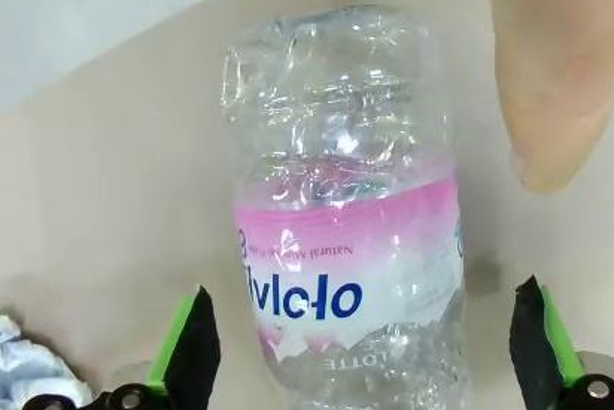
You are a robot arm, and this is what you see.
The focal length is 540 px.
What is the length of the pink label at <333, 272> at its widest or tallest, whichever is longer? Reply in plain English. Taking its longest dimension, the pink label at <333, 272> measures about 4.6 cm.
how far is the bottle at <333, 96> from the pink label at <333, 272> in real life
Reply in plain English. A straight line from the pink label at <333, 272> to the bottle at <333, 96> would be 3.3 cm long.
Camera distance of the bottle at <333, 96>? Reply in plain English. Relative to the camera, the bottle at <333, 96> sits at a depth of 10.0 cm.
